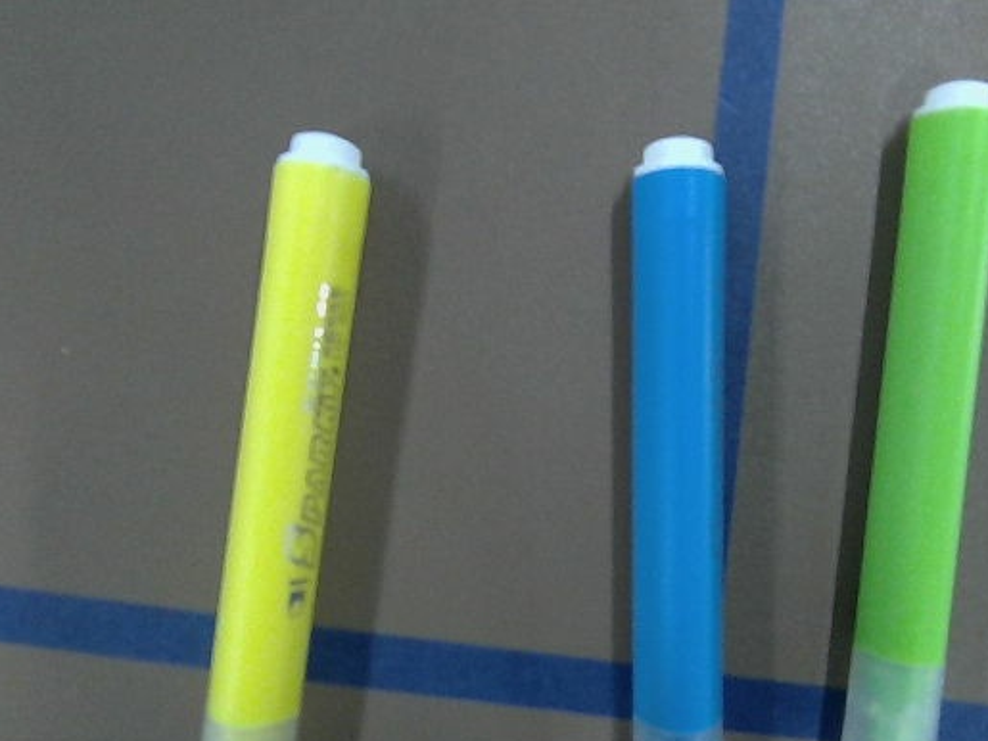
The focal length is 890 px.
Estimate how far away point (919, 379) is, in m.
0.147
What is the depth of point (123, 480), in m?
0.156
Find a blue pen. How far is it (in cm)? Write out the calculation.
Location: (680, 177)
Opposite edges: (634, 497), (721, 497)
Size in the image = 721 − 634 = 87 px
Physical size ≈ 1.4 cm
Depth = focal length × physical size ÷ size in the image = 890 × 1.4 ÷ 87 = 14.3 cm
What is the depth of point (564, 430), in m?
0.158
